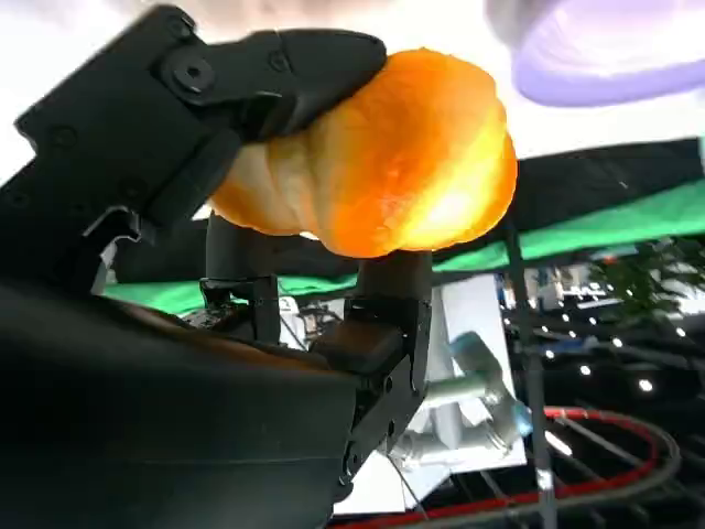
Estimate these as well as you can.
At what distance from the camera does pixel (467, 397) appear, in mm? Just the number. 1261
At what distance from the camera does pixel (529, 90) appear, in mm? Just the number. 215
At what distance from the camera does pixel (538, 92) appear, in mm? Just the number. 223
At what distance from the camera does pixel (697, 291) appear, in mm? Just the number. 3066
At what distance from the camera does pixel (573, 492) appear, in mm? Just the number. 3145
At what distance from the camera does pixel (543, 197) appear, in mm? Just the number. 761
